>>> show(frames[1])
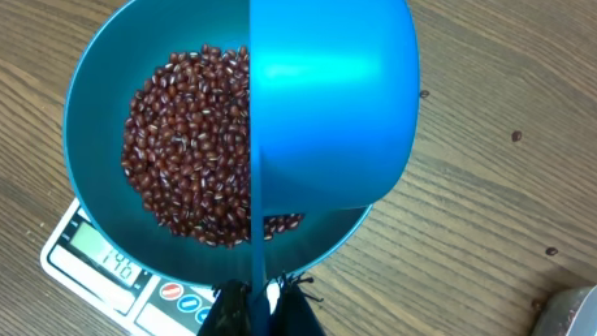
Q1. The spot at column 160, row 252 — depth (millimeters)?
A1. ~222 millimeters.

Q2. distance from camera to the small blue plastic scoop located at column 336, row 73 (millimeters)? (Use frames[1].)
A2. ~95 millimeters.

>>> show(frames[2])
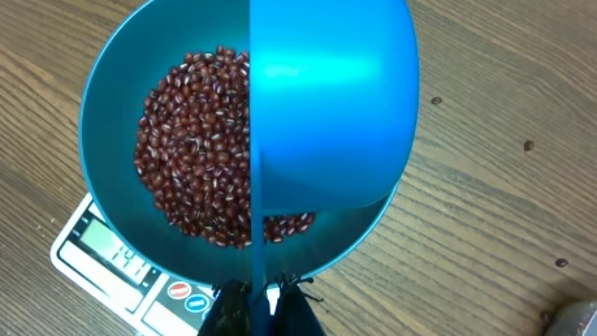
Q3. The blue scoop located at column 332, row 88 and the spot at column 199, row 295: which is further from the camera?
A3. The spot at column 199, row 295.

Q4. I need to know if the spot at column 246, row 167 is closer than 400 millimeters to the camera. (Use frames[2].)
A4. Yes.

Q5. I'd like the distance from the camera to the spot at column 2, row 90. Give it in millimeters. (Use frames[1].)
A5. ~305 millimeters.

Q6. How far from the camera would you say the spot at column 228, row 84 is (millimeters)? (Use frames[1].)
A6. ~265 millimeters.

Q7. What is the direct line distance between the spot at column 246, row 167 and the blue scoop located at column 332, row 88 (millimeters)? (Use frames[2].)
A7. ~166 millimeters.

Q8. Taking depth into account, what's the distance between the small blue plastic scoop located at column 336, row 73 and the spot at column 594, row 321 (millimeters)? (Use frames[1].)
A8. ~237 millimeters.

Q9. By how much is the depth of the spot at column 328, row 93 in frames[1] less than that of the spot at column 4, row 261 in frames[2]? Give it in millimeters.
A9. 195 millimeters.

